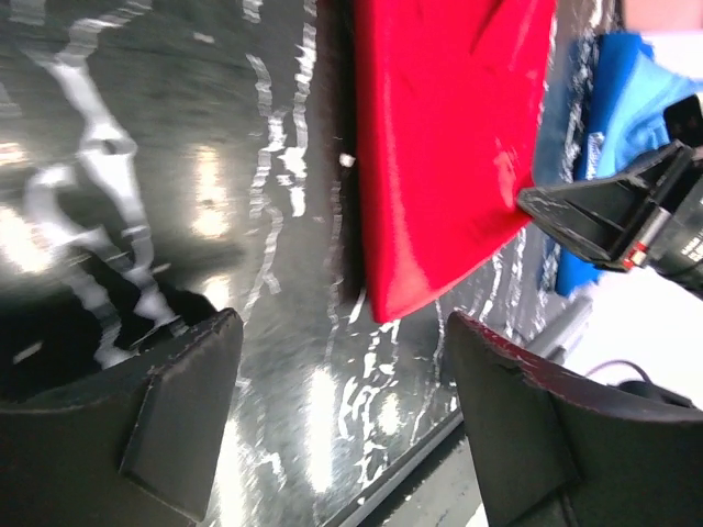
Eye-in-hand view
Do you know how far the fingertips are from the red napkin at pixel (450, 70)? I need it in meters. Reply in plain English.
My estimate: 0.156 meters.
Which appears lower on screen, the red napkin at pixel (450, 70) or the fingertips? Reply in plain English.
In the picture, the fingertips appear lower than the red napkin at pixel (450, 70).
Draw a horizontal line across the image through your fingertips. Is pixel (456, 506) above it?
No.
